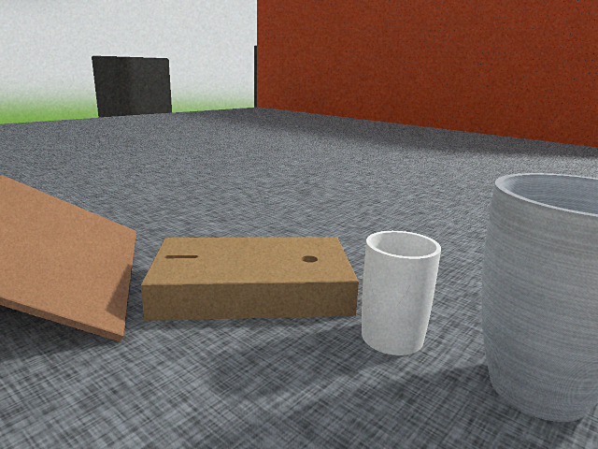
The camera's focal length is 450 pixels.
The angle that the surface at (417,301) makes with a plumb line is 1 degree.
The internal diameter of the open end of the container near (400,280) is 3.2cm.
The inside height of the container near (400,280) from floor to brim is 4.9cm.
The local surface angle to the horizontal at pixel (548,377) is 77 degrees.
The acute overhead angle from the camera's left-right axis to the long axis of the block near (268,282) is 5 degrees.
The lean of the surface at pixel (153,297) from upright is 0 degrees.
